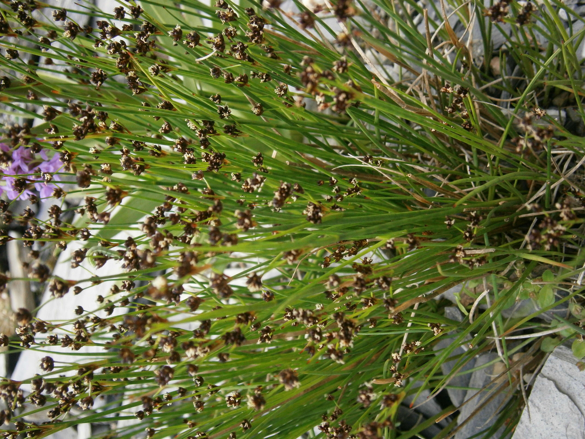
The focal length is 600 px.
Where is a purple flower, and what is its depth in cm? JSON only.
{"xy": [51, 170], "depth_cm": 29.0}
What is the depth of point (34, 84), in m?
0.265
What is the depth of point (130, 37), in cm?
26.2
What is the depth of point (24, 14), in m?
0.253
